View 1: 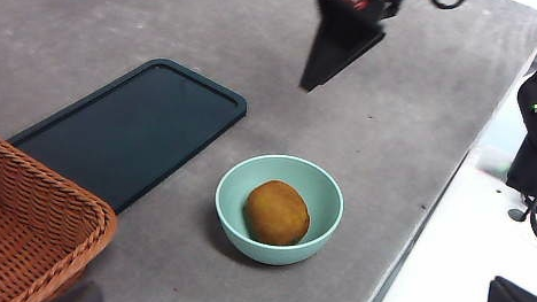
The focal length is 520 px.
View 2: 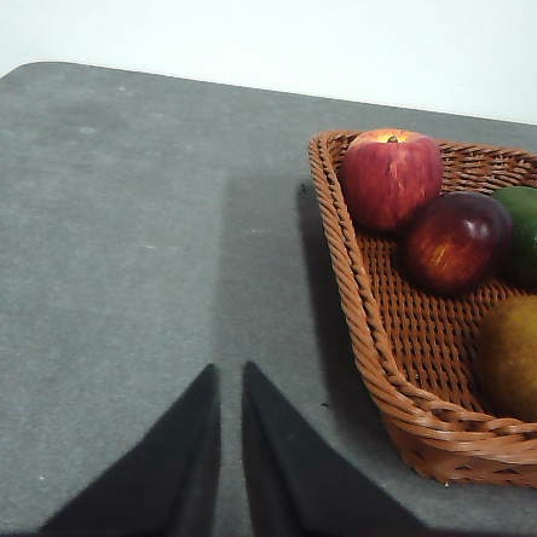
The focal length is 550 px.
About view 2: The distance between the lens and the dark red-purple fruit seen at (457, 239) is 0.319m.
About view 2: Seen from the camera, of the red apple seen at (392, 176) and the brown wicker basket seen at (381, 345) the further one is the red apple.
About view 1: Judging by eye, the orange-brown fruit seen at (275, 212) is 0.489m from the camera.
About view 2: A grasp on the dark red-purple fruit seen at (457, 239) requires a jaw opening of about 0.056m.
